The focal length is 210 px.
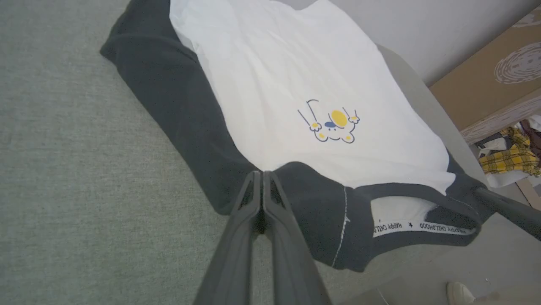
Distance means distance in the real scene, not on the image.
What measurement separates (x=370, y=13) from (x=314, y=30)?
426 mm

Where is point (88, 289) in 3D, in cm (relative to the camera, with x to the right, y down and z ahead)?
(-11.2, 8.8, 12.2)

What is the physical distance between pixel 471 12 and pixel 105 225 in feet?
3.560

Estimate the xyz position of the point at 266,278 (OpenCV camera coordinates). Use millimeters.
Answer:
(-3, 106, 167)

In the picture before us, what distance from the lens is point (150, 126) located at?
164 millimetres

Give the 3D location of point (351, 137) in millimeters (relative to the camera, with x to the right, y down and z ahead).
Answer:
(100, -12, 252)

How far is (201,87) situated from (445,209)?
246mm

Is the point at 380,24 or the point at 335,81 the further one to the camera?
the point at 380,24

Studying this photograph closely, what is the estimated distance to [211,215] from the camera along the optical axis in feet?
0.532

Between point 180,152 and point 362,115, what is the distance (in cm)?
23.3

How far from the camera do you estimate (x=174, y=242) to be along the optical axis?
14.8 cm

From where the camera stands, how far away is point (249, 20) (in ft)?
0.899

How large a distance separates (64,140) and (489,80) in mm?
1105

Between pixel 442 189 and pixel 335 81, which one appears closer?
pixel 442 189

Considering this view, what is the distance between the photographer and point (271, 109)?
217 mm

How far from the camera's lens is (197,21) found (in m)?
0.229

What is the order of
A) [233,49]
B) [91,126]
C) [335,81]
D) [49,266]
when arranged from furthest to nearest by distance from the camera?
[335,81] → [233,49] → [91,126] → [49,266]

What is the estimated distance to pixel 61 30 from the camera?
0.170 metres

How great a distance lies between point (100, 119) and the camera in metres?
0.151

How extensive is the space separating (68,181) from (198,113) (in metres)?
0.095

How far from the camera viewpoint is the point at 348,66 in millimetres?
318

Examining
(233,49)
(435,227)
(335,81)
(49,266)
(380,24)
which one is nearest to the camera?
(49,266)
